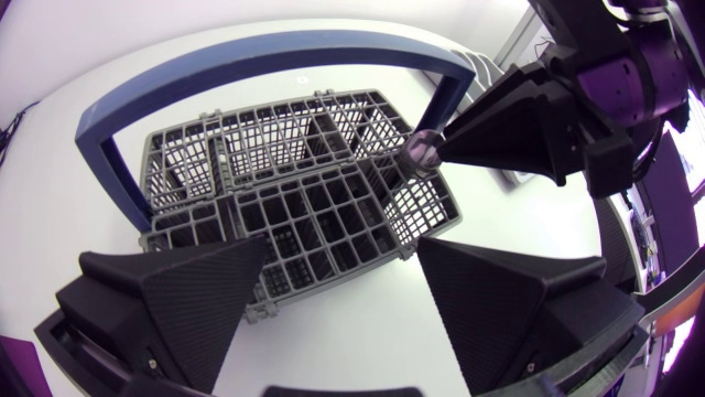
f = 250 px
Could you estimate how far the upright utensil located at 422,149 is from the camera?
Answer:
165mm
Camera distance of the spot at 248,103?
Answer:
348mm
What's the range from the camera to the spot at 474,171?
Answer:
383mm
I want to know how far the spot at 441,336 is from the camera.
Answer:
233mm
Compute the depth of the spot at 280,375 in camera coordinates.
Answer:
182mm
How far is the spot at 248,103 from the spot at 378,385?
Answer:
407mm
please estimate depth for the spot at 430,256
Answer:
95mm
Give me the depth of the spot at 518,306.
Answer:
43mm
